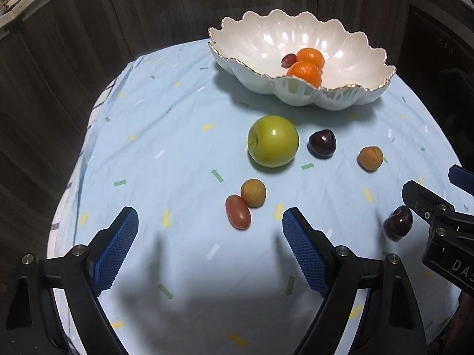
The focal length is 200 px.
[INFO] the red grape tomato width, estimated (cm): 1.8
[INFO] farther item, the white scalloped bowl vs the red grape tomato: white scalloped bowl
[INFO] the green apple z-depth (cm): 16.4
